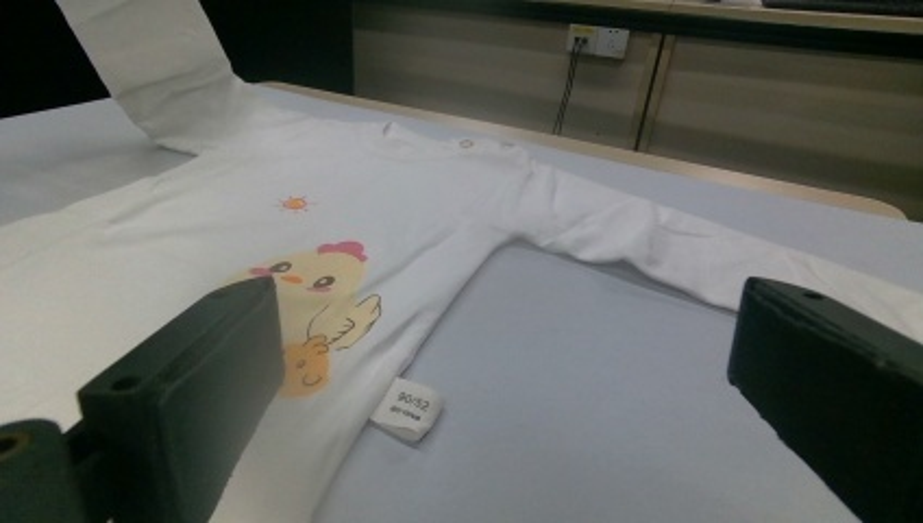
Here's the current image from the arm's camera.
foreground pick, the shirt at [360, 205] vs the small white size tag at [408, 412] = small white size tag
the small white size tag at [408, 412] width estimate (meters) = 0.022
